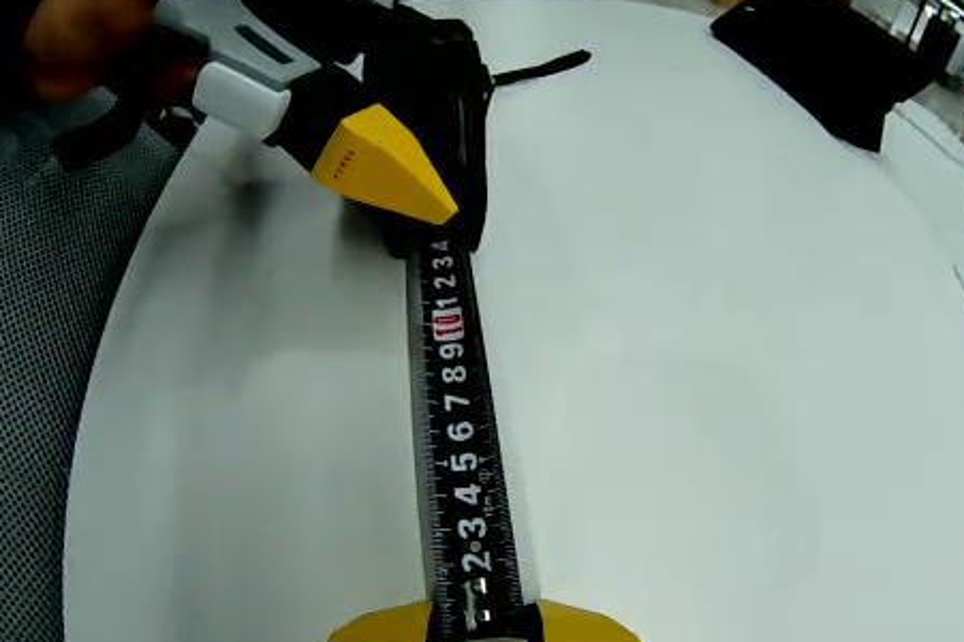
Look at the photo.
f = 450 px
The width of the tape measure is 2.2 centimetres.
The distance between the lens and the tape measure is 11.7 centimetres.
